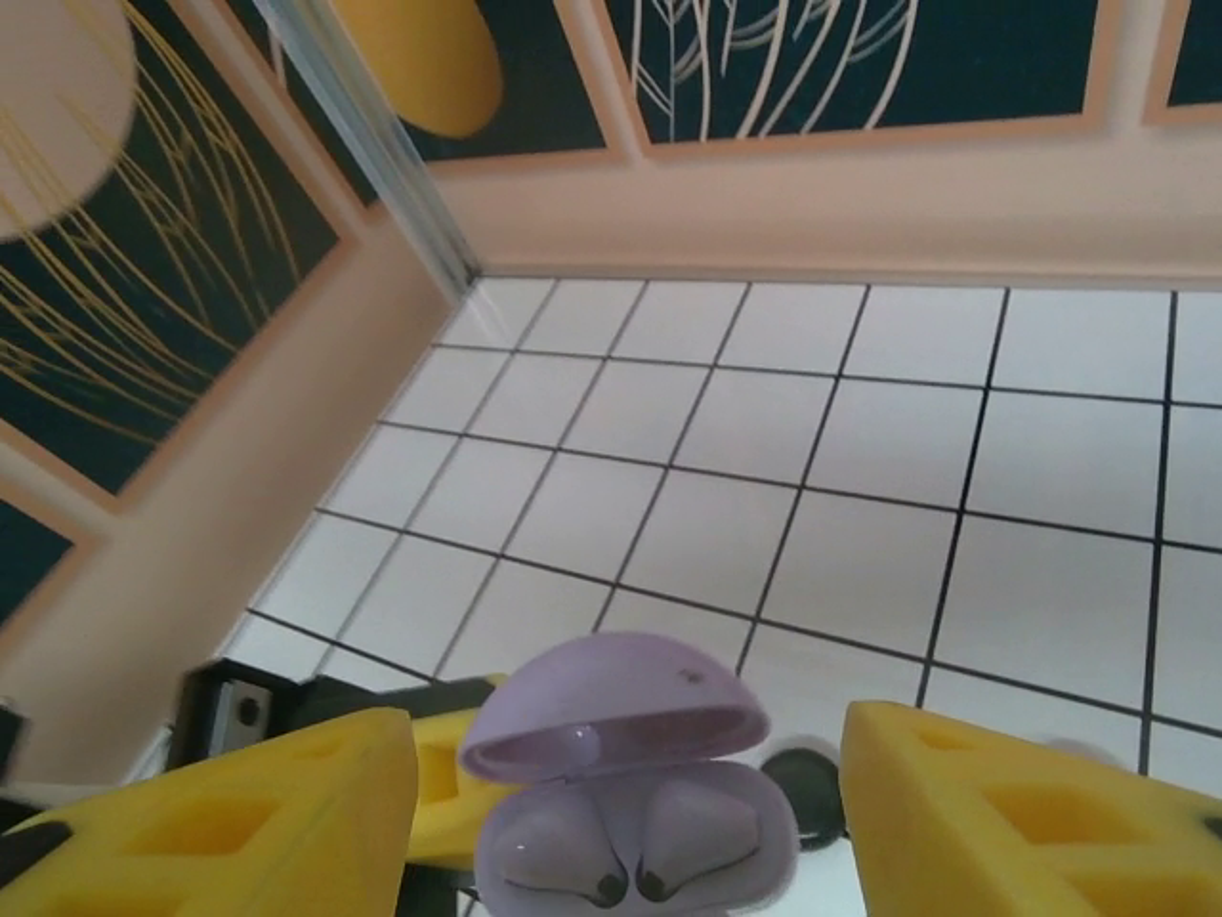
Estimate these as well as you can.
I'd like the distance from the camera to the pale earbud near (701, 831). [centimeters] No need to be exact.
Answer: I'd say 11 centimeters.
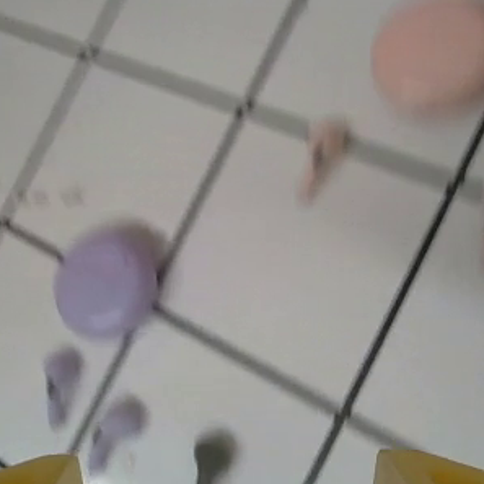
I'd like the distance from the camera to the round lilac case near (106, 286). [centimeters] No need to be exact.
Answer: I'd say 28 centimeters.
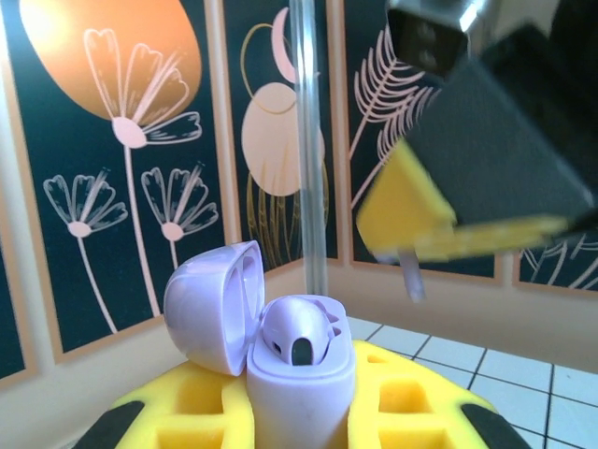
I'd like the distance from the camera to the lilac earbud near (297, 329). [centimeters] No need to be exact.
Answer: I'd say 6 centimeters.
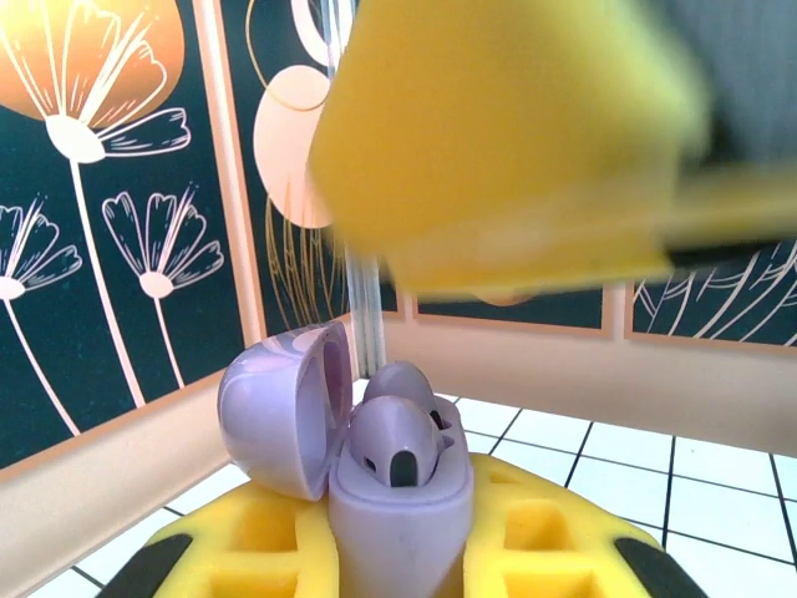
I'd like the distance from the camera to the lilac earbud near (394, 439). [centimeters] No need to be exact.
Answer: I'd say 6 centimeters.
